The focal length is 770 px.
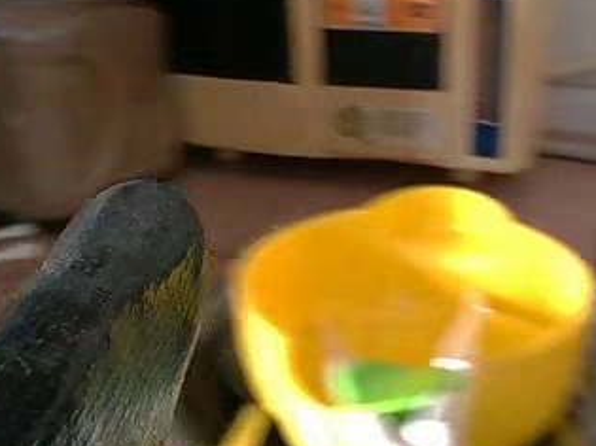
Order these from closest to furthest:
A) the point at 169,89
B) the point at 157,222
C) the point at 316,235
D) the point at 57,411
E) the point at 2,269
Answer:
the point at 57,411
the point at 157,222
the point at 316,235
the point at 2,269
the point at 169,89

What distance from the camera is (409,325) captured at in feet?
0.887

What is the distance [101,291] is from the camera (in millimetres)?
77

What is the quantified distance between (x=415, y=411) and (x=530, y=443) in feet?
0.198

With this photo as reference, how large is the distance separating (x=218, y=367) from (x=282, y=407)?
51 millimetres

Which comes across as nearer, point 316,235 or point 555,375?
point 555,375

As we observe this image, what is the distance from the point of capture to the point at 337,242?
27.7cm

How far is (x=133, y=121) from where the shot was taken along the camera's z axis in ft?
1.397

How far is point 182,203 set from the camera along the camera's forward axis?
10.0 centimetres

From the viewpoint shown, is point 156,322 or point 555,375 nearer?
point 156,322

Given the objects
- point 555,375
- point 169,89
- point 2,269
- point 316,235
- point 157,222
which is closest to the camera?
point 157,222

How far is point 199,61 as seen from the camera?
17.91 inches

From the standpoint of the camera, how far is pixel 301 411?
19.3 centimetres

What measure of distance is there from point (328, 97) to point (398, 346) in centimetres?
20.5

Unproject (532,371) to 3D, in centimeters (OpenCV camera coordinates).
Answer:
(6.3, 4.0, 19.9)

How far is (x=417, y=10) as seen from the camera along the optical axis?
0.396m

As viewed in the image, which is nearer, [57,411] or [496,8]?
[57,411]

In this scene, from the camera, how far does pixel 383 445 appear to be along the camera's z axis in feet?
0.579

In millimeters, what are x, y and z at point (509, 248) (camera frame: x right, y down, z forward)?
(76, 9, 266)

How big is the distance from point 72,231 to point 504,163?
0.353 m

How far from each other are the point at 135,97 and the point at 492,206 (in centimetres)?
22.4

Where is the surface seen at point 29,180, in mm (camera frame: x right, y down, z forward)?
(-133, -22, 400)
